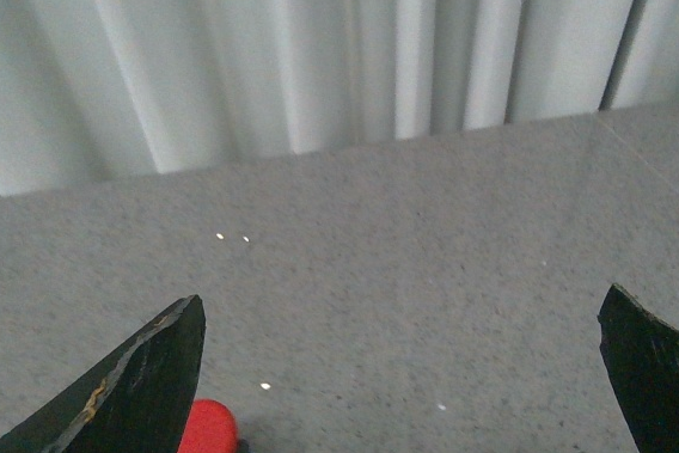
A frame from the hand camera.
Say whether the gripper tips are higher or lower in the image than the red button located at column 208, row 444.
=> higher
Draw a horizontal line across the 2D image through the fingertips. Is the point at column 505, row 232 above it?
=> yes
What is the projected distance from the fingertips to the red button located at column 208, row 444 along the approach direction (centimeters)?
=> 4.6
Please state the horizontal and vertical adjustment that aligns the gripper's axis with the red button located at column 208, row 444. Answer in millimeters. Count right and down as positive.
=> (-68, 117)
